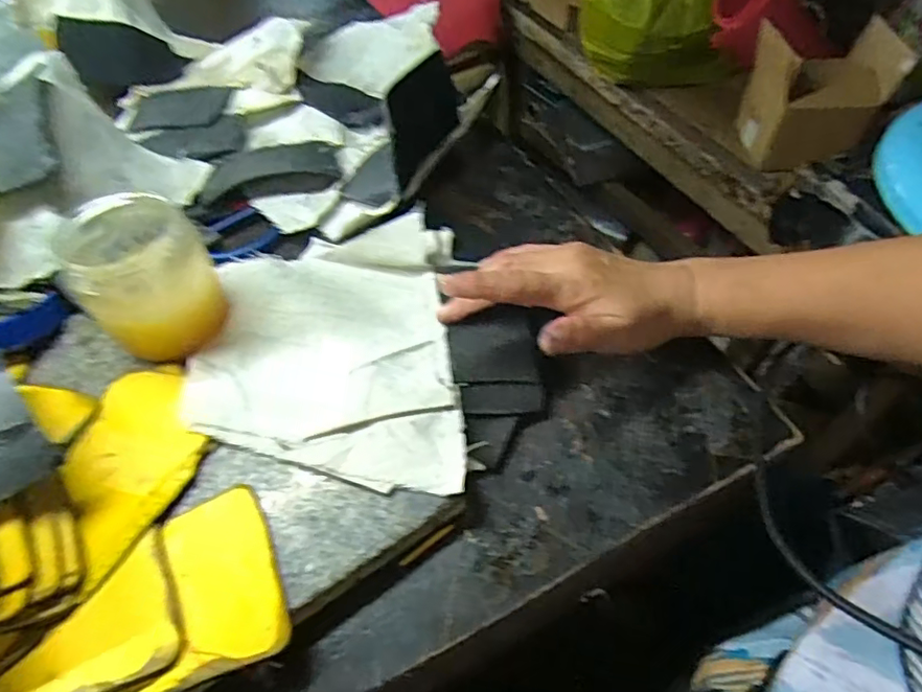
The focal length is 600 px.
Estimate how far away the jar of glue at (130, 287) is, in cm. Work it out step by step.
Opposite edges: (79, 208), (212, 339)
Physical span: about 11.7 cm
Apparent span = sqrt((212 - 79)^2 + (339 - 208)^2) = 187 px
Depth = focal length * physical span / apparent span = 600 * 11.7 / 187 = 37.5 cm
